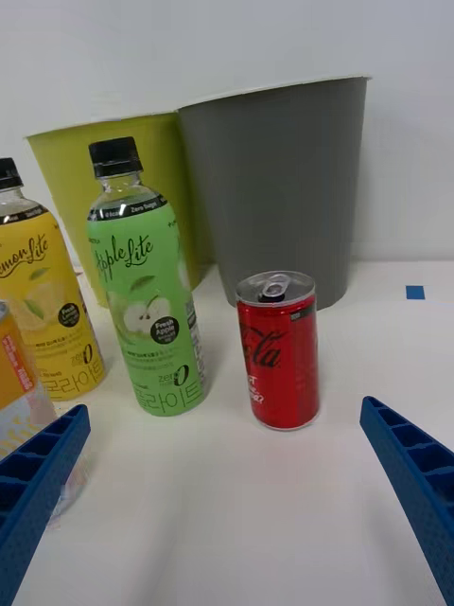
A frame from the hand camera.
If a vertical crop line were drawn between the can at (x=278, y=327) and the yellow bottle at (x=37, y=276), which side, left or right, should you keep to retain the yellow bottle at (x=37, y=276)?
Left.
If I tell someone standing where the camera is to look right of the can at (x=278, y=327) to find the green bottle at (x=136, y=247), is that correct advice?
No.
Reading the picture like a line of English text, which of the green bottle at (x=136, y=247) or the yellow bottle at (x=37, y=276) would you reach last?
The green bottle.
